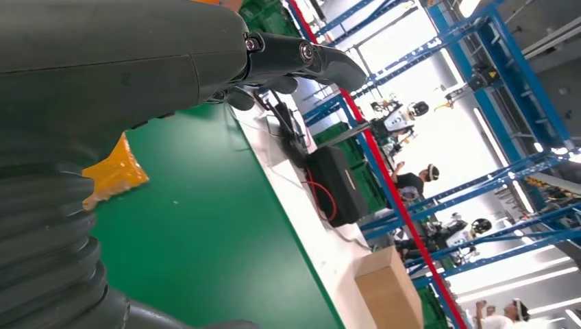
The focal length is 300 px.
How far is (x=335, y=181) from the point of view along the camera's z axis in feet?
2.856
